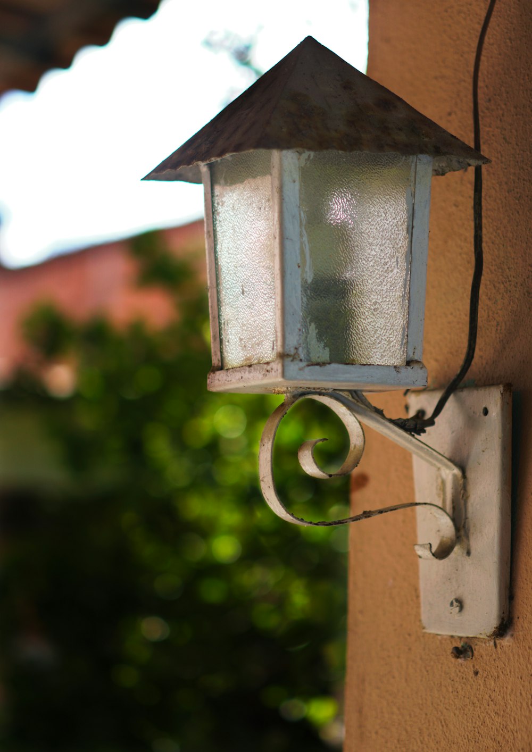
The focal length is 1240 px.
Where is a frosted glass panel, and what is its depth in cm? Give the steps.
Pixel: (243, 258)
Edge pixels: (241, 154), (247, 365)
Size in the image = sqrt((247 - 241)^2 + (365 - 154)^2) = 211 px
Actual size ≈ 13.2 cm
Depth = focal length * actual size / size in the image = 1240 * 13.2 / 211 = 77.6 cm
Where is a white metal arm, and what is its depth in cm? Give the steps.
Pixel: (354, 458)
Edge pixels: (266, 425), (462, 509)
Size in the image = sqrt((462 - 266)^2 + (509 - 425)^2) = 213 px
Actual size ≈ 13.6 cm
Depth = focal length * actual size / size in the image = 1240 * 13.6 / 213 = 79.2 cm
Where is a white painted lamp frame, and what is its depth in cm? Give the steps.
Pixel: (291, 296)
Edge pixels: (282, 391), (417, 156)
Size in the image = sqrt((417 - 282)^2 + (391 - 156)^2) = 271 px
Actual size ≈ 16.3 cm
Depth = focal length * actual size / size in the image = 1240 * 16.3 / 271 = 74.6 cm
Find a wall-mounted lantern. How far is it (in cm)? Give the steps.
Pixel: (326, 258)
Edge pixels: (285, 59), (430, 628)
Size in the image = sqrt((430 - 285)^2 + (628 - 59)^2) = 587 px
Actual size ≈ 35.8 cm
Depth = focal length * actual size / size in the image = 1240 * 35.8 / 587 = 75.6 cm
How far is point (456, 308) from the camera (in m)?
0.887
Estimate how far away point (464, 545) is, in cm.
82.3
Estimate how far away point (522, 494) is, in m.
0.793
